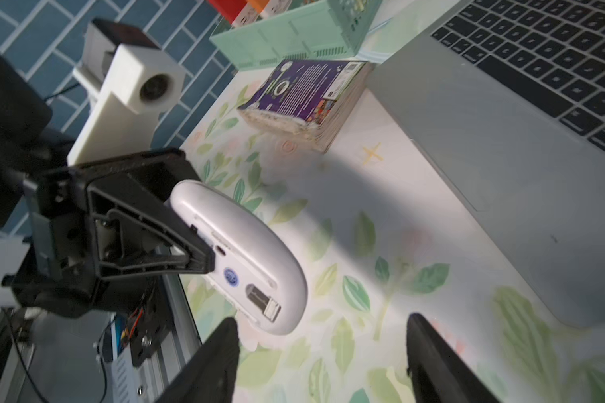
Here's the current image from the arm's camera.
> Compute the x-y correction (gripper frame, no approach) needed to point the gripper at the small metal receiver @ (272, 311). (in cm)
left: 2.4 cm, down: 4.2 cm
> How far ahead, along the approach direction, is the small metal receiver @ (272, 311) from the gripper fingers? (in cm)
3.8 cm
